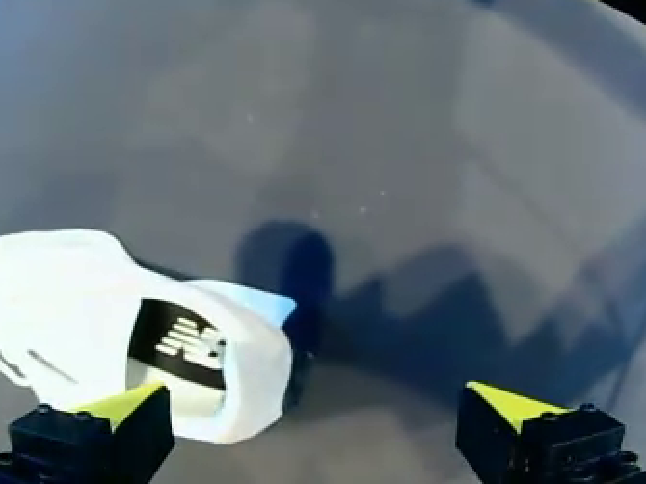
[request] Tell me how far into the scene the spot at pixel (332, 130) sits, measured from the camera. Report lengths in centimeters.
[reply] 30.2
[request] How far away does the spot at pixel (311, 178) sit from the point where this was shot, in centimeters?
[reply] 29.8
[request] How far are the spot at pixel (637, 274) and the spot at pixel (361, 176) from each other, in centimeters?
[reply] 27.0
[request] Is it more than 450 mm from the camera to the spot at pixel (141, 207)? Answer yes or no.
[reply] No
